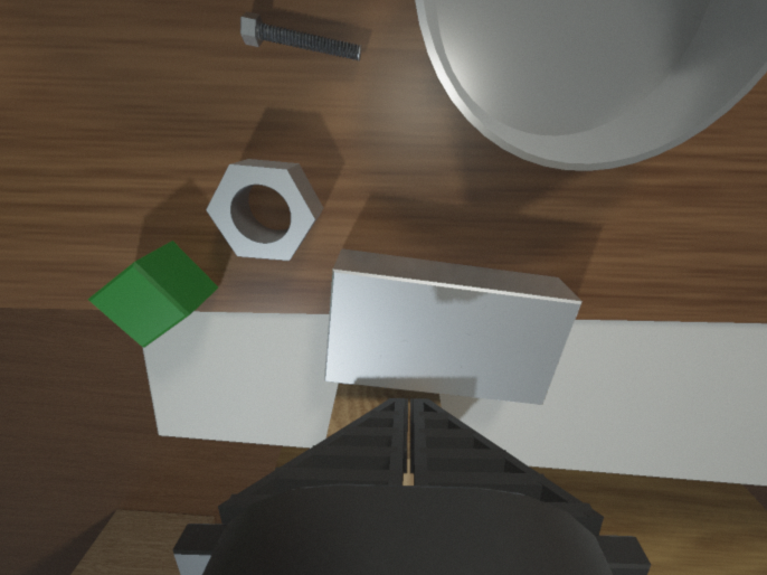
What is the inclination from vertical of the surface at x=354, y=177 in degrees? Approximately 90 degrees
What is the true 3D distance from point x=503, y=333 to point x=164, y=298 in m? Approximately 0.123 m
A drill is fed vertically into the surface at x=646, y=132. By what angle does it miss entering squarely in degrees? Approximately 77 degrees
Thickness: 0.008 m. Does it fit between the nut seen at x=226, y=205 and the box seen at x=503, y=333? Yes
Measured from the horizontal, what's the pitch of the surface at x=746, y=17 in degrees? Approximately 76 degrees
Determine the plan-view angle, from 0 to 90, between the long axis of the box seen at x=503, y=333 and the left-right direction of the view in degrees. Approximately 7 degrees
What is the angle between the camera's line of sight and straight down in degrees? Approximately 25 degrees
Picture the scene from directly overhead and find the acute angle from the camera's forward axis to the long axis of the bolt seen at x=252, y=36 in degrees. Approximately 85 degrees
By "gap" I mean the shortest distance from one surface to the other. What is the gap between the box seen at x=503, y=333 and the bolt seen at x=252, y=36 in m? Approximately 0.066 m
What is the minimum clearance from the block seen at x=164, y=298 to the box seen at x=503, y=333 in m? Approximately 0.050 m
